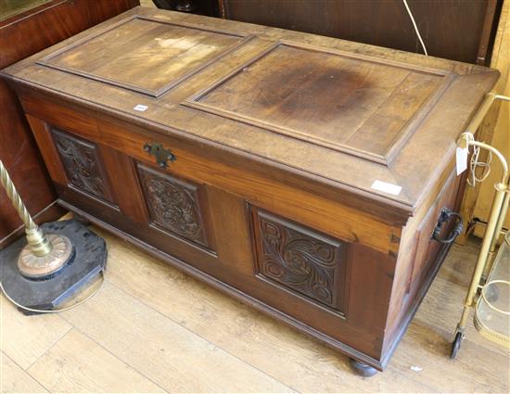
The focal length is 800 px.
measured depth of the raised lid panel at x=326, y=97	236.1 cm.
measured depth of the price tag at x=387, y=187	202.8 cm.
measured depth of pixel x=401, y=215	200.5 cm.
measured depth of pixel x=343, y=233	216.5 cm.
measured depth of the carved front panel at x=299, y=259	234.8 cm.
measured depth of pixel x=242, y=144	221.7 cm.
